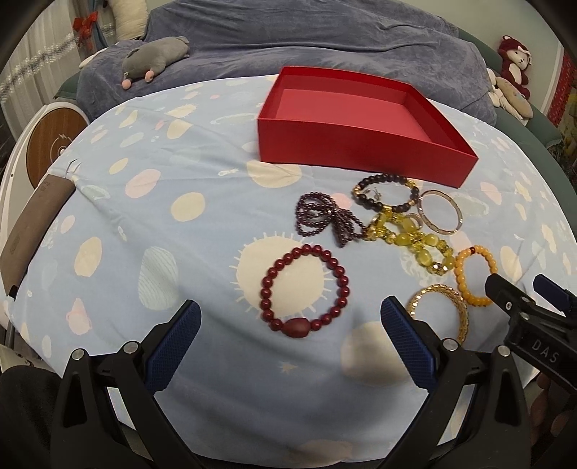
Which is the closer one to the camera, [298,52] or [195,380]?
[195,380]

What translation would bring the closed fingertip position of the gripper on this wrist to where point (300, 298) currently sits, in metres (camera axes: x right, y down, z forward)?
(0.008, 0.007, 0.012)

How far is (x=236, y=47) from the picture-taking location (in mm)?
878

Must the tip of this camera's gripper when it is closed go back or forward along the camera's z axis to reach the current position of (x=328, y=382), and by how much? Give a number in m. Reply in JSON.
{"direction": "back", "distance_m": 0.020}

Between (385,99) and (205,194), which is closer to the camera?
(205,194)

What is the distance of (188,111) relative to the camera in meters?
0.308

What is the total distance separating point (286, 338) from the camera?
127 mm

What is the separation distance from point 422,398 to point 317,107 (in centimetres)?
36.9

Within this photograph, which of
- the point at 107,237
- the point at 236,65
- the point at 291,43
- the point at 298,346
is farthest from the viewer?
the point at 291,43

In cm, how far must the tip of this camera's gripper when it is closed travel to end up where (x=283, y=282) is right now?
1.9

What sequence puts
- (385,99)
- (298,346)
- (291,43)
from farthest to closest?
1. (291,43)
2. (385,99)
3. (298,346)

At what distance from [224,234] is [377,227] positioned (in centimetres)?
12.2

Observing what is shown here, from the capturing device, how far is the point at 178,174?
21.0 cm

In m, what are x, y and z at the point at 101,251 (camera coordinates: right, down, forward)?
(-0.179, 0.016, 0.156)

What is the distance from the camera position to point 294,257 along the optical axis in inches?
6.22

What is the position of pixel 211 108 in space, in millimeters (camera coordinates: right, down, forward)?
(-127, -208, 307)

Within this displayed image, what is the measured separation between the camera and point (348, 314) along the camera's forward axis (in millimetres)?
136

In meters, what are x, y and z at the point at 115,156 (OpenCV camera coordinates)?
(-0.261, -0.117, 0.244)

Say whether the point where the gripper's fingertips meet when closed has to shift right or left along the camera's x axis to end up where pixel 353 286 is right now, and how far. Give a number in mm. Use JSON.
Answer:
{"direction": "right", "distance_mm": 45}

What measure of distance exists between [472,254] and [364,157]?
5.75 inches

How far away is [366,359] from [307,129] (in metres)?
0.185

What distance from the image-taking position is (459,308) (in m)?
0.131

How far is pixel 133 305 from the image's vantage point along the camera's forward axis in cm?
13.2

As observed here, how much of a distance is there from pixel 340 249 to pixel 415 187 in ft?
0.374

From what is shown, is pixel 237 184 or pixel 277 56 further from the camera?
pixel 277 56

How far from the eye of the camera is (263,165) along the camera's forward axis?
0.213m
